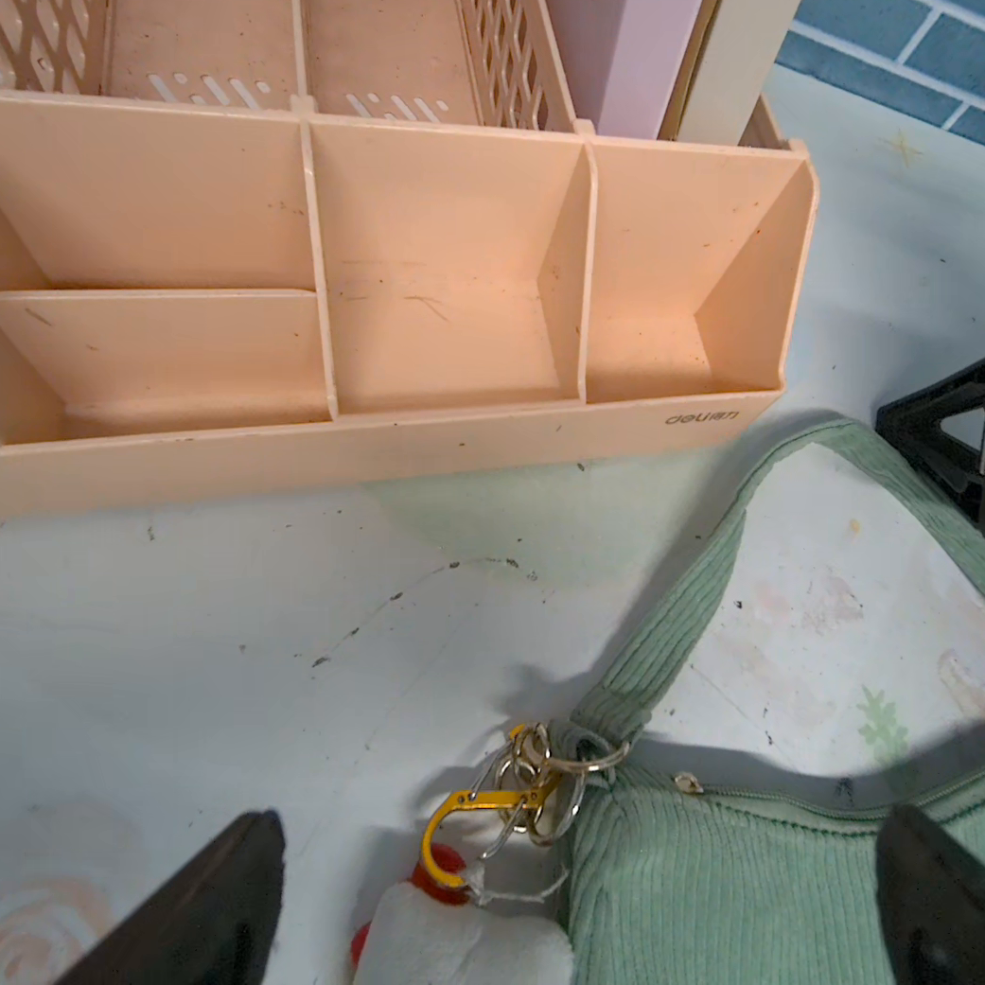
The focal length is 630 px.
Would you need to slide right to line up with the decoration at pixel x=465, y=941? No.
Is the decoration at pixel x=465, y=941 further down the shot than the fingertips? Yes.
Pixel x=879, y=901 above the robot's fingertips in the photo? No.
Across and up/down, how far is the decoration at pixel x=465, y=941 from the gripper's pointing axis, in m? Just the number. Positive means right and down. (-0.030, 0.096)
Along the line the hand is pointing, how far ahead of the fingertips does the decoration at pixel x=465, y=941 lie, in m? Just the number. 0.033
